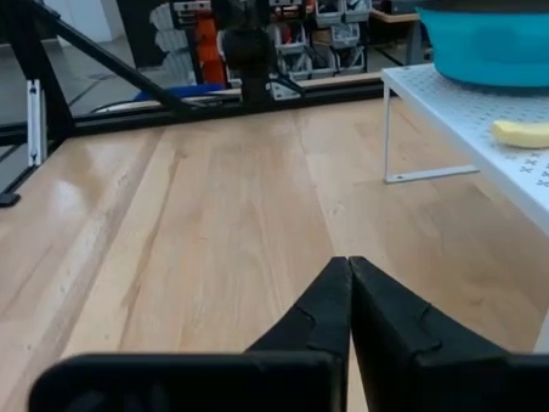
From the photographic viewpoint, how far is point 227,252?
16.11 inches

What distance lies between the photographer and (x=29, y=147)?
66.8 centimetres

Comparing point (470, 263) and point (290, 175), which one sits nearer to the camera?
point (470, 263)

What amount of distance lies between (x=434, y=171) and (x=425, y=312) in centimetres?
45.7

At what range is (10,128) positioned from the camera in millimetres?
773

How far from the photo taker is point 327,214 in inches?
17.41

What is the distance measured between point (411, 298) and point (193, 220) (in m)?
0.408

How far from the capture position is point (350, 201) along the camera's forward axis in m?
0.458

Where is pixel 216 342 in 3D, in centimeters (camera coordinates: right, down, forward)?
(-4.5, 10.8, 31.5)

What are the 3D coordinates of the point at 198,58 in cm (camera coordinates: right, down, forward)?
(-49.6, -96.8, 262.4)

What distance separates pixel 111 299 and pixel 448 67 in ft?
1.192

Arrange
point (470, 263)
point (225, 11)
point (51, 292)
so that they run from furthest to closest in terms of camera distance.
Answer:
point (225, 11) → point (51, 292) → point (470, 263)

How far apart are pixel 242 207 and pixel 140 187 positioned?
16.5 centimetres

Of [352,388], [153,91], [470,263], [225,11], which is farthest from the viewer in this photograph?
[153,91]

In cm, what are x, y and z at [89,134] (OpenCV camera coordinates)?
(-34.4, -13.4, 75.9)

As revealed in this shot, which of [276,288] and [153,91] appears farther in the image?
[153,91]

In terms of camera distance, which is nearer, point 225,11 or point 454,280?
point 454,280

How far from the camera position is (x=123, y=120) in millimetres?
751

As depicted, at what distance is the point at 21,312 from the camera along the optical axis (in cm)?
37.4

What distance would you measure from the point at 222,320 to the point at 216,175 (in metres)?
0.263

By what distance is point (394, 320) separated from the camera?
6.7cm

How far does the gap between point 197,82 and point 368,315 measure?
112.05 inches

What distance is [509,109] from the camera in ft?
0.925
